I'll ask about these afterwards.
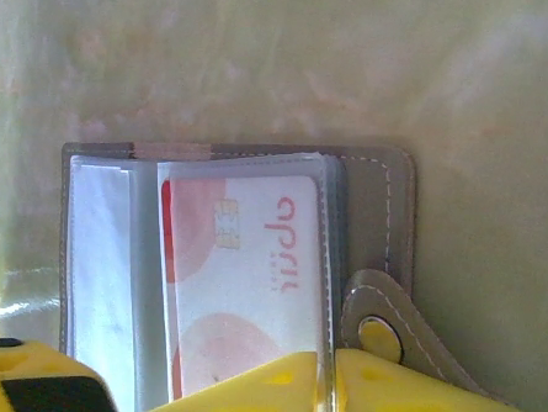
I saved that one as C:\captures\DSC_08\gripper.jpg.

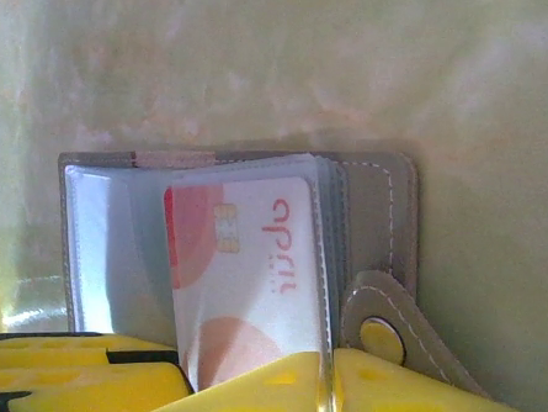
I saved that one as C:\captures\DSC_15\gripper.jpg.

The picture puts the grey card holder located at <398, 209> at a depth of 0.087 metres.
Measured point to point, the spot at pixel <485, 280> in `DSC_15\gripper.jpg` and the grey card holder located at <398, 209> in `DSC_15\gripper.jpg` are 0.020 metres apart.
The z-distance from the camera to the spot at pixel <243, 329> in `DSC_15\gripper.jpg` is 0.111 metres.
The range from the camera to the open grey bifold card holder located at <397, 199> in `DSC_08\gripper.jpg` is 0.089 metres.
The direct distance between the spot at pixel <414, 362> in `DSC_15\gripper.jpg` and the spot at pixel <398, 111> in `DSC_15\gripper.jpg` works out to 0.045 metres.
